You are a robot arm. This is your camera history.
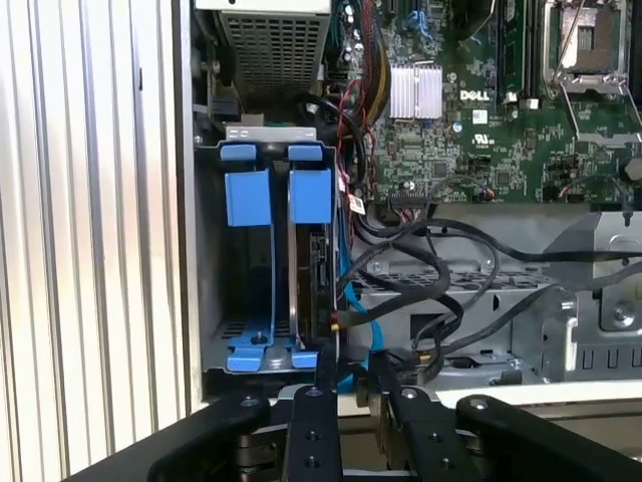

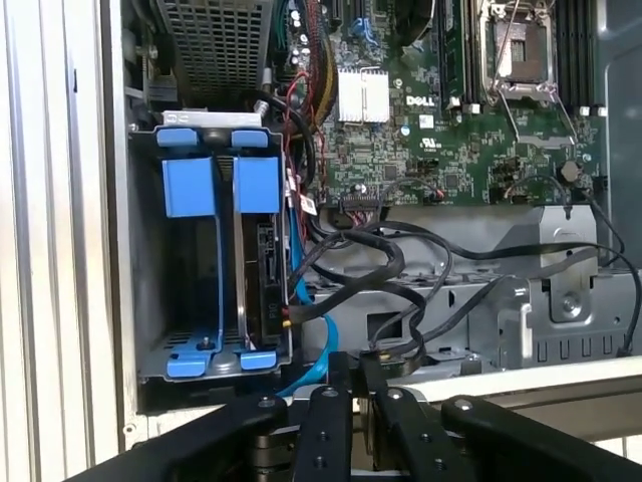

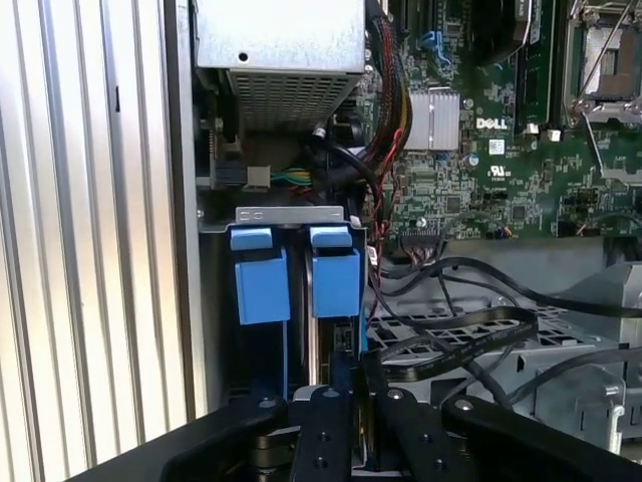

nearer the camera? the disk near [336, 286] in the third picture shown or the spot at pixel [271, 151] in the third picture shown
The disk near [336, 286] in the third picture shown.

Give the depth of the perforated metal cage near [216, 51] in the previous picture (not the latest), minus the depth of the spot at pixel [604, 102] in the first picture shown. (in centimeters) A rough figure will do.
-13 cm.

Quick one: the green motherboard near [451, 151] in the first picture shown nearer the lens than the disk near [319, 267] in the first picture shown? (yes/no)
No.

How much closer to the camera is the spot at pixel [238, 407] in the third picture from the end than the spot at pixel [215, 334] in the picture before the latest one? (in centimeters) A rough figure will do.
14 cm.

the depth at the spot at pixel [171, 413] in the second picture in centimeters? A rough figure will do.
17 cm.

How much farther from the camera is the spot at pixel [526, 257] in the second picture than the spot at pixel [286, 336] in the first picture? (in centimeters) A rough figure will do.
6 cm.

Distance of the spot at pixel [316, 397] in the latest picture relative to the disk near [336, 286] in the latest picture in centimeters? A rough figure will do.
7 cm.

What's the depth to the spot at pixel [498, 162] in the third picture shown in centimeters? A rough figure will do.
32 cm.

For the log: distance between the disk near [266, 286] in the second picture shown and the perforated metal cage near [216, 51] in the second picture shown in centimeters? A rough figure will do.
14 cm.

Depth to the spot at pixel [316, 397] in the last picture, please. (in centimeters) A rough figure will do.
11 cm.

